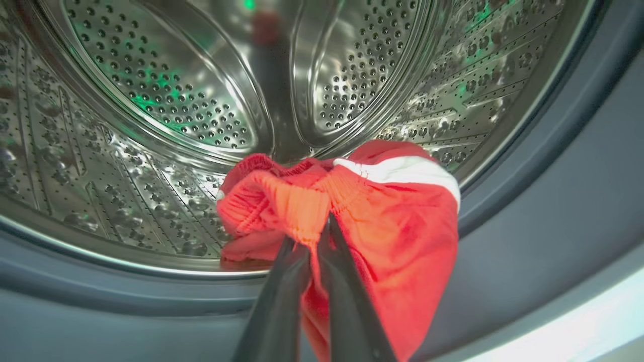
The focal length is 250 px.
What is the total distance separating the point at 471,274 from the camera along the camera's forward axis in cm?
16.1

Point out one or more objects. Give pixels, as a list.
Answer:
- red garment (397, 215)
- grey seal (553, 201)
- steel drum (202, 101)

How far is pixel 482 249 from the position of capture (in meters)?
0.17

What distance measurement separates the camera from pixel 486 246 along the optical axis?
0.549ft
